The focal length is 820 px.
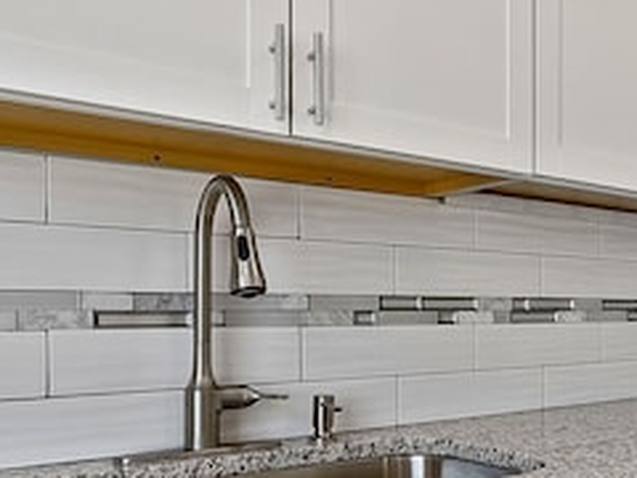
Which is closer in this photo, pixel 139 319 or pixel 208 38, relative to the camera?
pixel 208 38

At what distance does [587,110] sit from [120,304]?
0.93 meters

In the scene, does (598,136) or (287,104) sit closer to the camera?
(287,104)

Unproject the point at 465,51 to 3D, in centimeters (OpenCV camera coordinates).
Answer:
(26, -32, 145)

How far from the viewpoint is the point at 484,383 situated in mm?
1777

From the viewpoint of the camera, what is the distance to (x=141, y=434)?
1441 mm

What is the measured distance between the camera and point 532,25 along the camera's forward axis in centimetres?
152

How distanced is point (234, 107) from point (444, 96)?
0.37 metres

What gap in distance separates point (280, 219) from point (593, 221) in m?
0.84

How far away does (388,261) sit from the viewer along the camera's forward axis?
1.69 m

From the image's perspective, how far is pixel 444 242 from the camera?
5.79 ft

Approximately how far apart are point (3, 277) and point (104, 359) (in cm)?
19

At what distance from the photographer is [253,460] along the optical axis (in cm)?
138

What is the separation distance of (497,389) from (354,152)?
2.37ft

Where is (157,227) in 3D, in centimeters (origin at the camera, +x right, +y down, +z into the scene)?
(-25, -1, 148)

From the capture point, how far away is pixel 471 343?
1.77 meters

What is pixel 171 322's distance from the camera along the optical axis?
148 cm

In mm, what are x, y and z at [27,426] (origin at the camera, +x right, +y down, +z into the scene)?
(-422, 288, 1368)

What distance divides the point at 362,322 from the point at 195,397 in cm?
39

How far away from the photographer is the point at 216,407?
141cm
